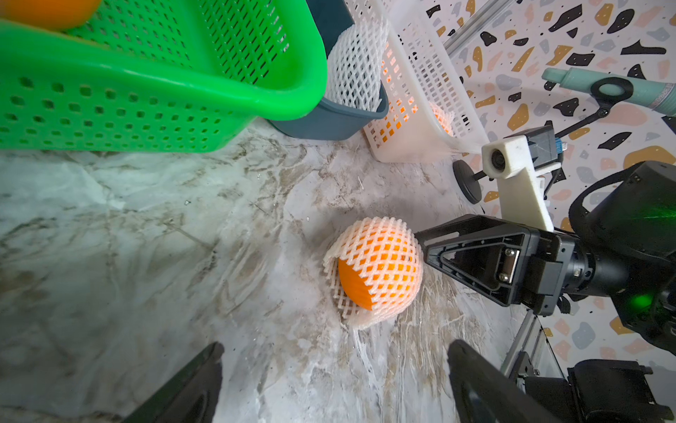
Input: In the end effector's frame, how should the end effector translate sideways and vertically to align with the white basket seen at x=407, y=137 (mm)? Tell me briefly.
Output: Go 90 millimetres right and 41 millimetres up.
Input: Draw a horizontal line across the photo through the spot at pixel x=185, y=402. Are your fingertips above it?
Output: Yes.
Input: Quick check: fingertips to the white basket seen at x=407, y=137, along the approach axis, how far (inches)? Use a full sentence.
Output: Depth-wise, along the approach, the white basket seen at x=407, y=137 lies in front of the fingers by 9.5 inches.
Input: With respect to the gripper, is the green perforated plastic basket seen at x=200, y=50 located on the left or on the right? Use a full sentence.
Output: To grasp the green perforated plastic basket seen at x=200, y=50, the jaws have to slide left.
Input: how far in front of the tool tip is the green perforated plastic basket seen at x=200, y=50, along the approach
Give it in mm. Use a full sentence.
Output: Looking down the gripper's axis, the fingertips are behind the green perforated plastic basket seen at x=200, y=50 by 190 millimetres.
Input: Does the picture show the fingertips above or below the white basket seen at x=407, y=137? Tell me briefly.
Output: In the picture, the fingertips are below the white basket seen at x=407, y=137.
